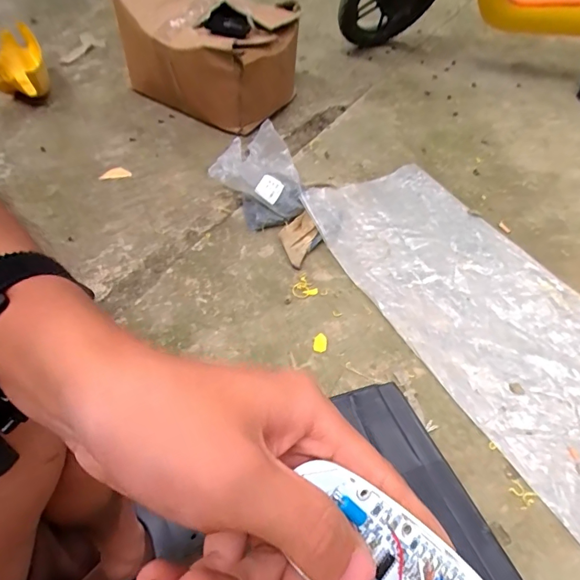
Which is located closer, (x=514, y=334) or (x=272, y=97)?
(x=514, y=334)

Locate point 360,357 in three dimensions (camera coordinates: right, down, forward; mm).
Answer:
(122, 117, 727)

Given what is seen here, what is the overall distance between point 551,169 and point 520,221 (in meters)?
0.24

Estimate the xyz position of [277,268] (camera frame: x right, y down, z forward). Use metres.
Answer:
(-0.026, -0.044, 0.844)

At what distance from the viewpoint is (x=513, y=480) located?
605 mm

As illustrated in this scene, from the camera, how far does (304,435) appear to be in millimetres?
154

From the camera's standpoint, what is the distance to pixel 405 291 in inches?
31.75

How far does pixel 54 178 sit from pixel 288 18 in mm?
708

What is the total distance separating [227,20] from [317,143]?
1.158 feet

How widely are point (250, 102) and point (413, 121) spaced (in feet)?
1.52

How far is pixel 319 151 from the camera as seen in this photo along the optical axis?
107.4cm

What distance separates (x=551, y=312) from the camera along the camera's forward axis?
78.8 centimetres

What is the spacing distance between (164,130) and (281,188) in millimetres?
436

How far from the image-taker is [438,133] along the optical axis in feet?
3.78

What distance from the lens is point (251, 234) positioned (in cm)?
89.9

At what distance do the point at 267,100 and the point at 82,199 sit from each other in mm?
523

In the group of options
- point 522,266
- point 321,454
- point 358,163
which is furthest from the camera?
point 358,163

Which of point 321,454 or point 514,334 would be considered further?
point 514,334

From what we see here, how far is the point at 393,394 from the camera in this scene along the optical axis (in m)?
0.51

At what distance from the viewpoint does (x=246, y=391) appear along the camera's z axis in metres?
0.15

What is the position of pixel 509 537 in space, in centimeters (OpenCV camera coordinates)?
(29.6, 33.3, 56.5)

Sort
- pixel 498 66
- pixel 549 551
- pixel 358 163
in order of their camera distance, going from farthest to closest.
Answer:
1. pixel 498 66
2. pixel 358 163
3. pixel 549 551
